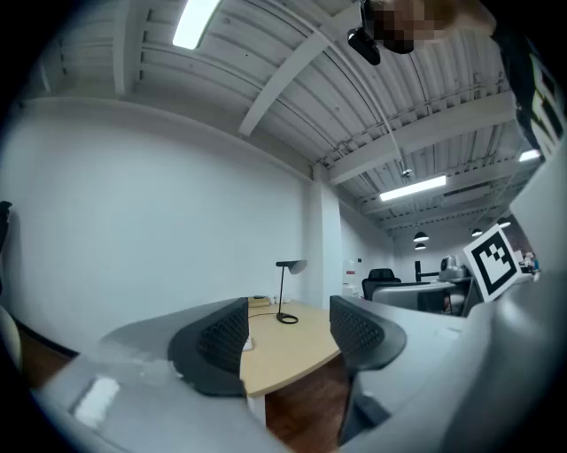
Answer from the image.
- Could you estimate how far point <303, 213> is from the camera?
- 195.9cm.
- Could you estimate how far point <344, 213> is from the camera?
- 268.0cm.
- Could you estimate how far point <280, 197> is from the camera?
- 175.0cm.
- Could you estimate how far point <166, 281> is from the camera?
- 85.0cm.
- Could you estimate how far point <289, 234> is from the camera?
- 172.5cm.
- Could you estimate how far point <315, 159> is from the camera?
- 210.0cm.
